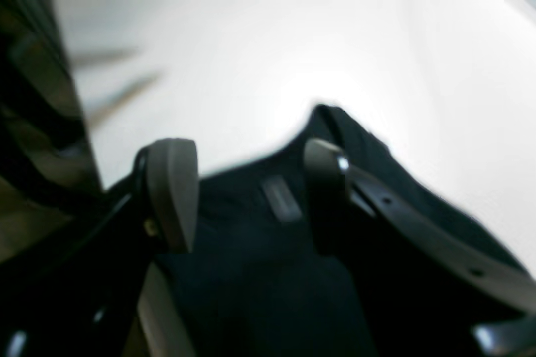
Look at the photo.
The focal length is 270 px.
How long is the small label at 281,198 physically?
It comes to about 46 millimeters.

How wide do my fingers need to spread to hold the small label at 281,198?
Probably around 22 millimeters.

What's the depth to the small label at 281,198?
About 243 millimeters from the camera.

